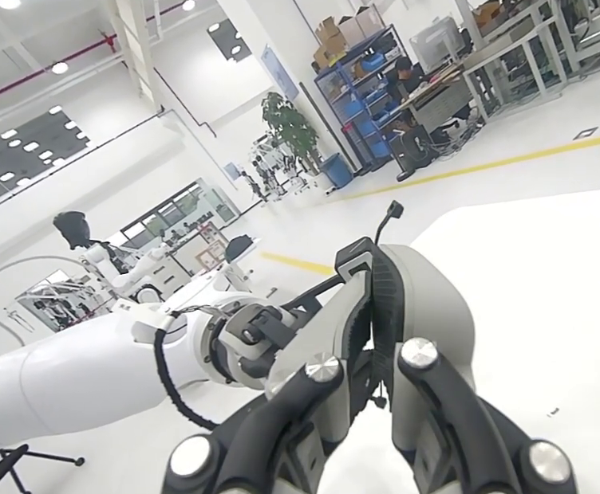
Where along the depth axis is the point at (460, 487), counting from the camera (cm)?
5.7 cm, roughly.
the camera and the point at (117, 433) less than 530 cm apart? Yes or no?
Yes
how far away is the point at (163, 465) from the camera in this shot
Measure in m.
2.116 m, roughly.
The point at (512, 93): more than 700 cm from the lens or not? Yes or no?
No
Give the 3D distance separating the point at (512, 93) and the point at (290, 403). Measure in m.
~4.761 m
